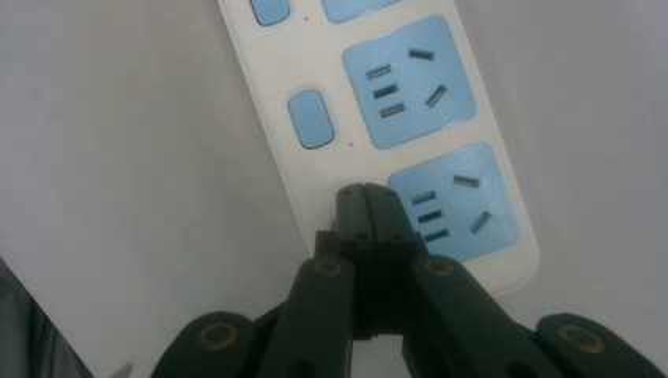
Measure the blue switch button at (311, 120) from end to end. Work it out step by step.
Real span ≈ 1.8 cm
Edges: (301, 92), (320, 145)
Span in pixels = sqrt((320 - 301)^2 + (145 - 92)^2) = 56 px
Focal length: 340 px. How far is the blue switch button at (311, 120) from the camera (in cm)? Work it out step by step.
Distance from the camera = focal length * real span / span in pixels = 340 * 1.8 / 56 = 10.9 cm
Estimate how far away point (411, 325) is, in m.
0.071
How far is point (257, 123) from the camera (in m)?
0.138
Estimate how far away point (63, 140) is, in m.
0.142
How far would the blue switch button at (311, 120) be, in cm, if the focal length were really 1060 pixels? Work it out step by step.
Distance from the camera = focal length * real span / span in pixels = 1060 * 1.8 / 56 = 34.1 cm
